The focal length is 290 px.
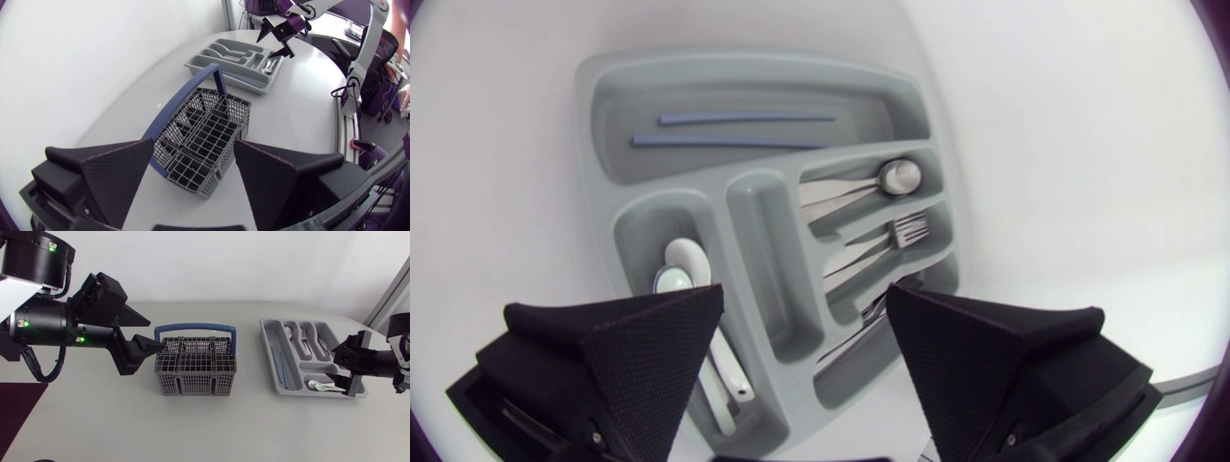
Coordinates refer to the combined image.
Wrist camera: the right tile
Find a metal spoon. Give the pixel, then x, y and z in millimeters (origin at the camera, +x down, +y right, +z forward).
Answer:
(896,176), at (-45, 102, 320)

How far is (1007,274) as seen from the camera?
1.829ft

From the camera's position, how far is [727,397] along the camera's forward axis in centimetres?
17.7

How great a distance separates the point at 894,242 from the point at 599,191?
29.5 cm

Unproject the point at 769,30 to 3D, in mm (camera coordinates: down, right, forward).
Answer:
(-186, -39, 248)

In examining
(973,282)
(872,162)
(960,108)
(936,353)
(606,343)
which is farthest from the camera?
(973,282)

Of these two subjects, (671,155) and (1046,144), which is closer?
(671,155)

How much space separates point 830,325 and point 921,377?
12.2 centimetres

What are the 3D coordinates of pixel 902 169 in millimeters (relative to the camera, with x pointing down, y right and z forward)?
(-55, 109, 322)

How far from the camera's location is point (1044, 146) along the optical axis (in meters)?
0.422

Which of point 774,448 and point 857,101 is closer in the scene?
point 774,448

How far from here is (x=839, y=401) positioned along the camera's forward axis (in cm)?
19.8

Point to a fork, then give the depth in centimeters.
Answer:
(909, 231), 33.9 centimeters

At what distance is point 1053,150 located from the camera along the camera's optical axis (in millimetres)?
410

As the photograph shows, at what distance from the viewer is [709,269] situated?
0.556 ft

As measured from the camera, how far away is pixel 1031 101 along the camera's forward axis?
0.413 m

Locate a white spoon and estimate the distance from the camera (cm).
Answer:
(689, 264), 16.5 cm

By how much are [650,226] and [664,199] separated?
0.030 metres

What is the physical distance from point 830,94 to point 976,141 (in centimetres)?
41.2

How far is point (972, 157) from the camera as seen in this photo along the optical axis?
545 mm
